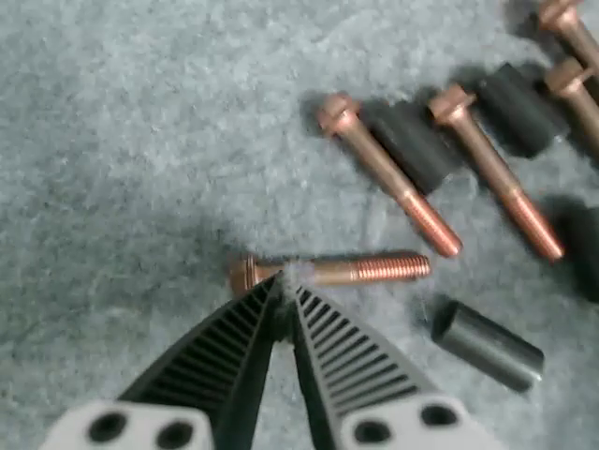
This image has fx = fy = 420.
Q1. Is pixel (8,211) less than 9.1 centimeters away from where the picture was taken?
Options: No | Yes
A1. No

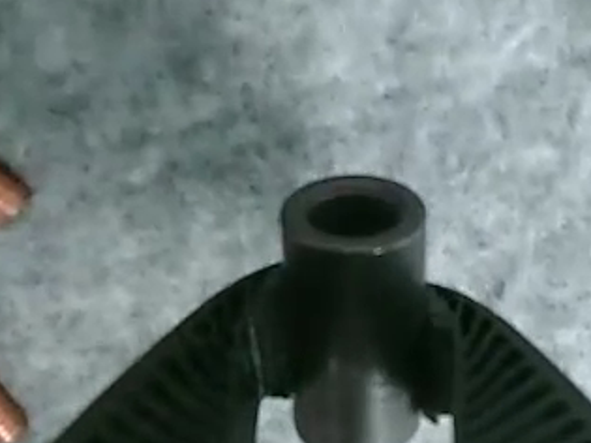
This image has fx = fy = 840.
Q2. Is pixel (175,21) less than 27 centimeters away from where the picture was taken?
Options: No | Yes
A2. Yes

